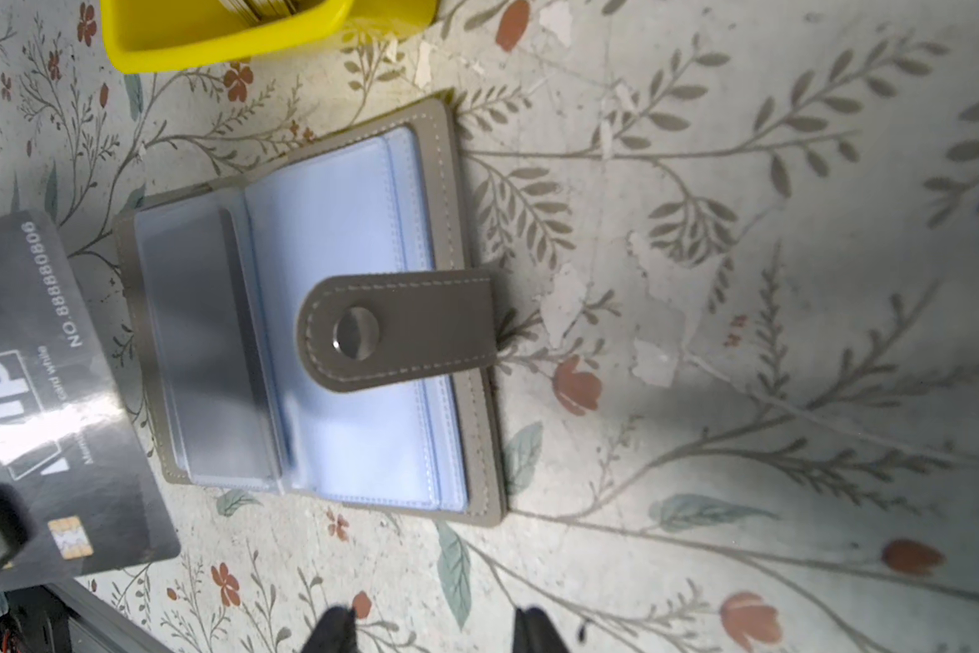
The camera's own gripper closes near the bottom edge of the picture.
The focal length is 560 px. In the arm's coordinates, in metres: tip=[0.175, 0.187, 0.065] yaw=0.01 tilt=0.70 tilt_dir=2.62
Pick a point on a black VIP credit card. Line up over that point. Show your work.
Black VIP credit card: pixel (11, 386)
Spot straight below the gripper: (562, 509)
Error right in the image ~ -0.103 m
Error up in the image ~ 0.030 m
Image right, in the arm's axes = (cos(yaw), sin(yaw)) = (cos(0.01), sin(0.01)) = (1.000, 0.010)
Image up, in the arm's axes = (-sin(yaw), cos(yaw)) = (-0.010, 1.000)
Move = error right * image right + error up * image up = -0.103 * (1.000, 0.010) + 0.030 * (-0.010, 1.000) = (-0.103, 0.029) m
New position = tip + move = (0.175, 0.187) + (-0.103, 0.029) = (0.072, 0.216) m
Distance to move = sqrt((-0.103)**2 + 0.029**2) = 0.107 m
Lined up before moving (within 0.02 m)? 0.107 >= 0.02, so no
